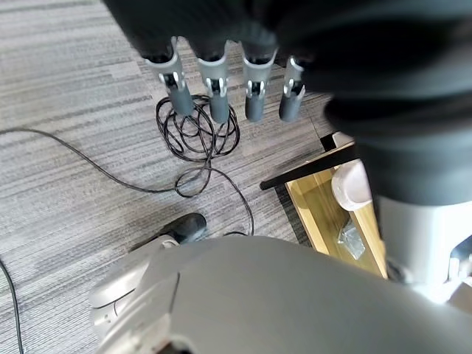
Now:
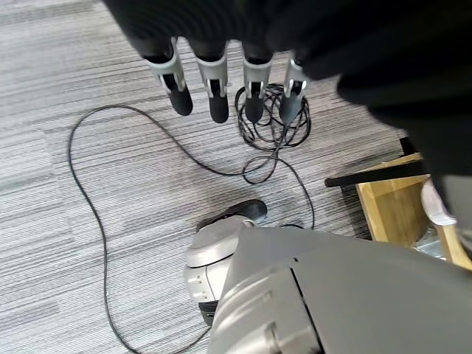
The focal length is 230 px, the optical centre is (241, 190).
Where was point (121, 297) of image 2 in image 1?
[43, 351]
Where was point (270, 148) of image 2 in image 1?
[201, 159]
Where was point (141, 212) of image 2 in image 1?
[56, 248]
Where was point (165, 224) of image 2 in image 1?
[88, 257]
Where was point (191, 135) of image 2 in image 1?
[110, 153]
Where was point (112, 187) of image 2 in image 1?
[16, 225]
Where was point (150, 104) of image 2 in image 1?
[56, 124]
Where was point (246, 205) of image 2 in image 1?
[182, 220]
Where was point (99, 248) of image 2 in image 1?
[7, 299]
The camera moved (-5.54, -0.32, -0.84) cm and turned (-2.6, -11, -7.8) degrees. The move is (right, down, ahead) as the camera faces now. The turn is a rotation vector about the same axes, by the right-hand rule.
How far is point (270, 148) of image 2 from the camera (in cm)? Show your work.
Match in image 1: (201, 159)
Lens distortion: small
With the camera's turn undone = (201, 159) rotated by (2.6, 11, 7.8) degrees = (251, 147)
Disparity in x = 251 - 270 = -19 px
Pixels from centre = 251 - 241 = 10 px
Depth = (focal length × move right - pixels from centre × move ahead) / disparity = (230 × (-5.54) - 10 × (-0.84)) / (-19) = (-1274.2 - (-8.4)) / (-19) = -1265.8 / (-19) = 66.6 cm
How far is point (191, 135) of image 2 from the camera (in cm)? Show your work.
Match in image 1: (110, 153)
Lens distortion: small
With the camera's turn undone = (110, 153) rotated by (2.6, 11, 7.8) degrees = (169, 132)
Disparity in x = 169 - 191 = -22 px
Pixels from centre = 169 - 241 = -72 px
Depth = (focal length × move right - pixels from centre × move ahead) / disparity = (230 × (-5.54) - (-72) × (-0.84)) / (-22) = (-1274.2 - 60.48) / (-22) = -1334.68 / (-22) = 60.7 cm
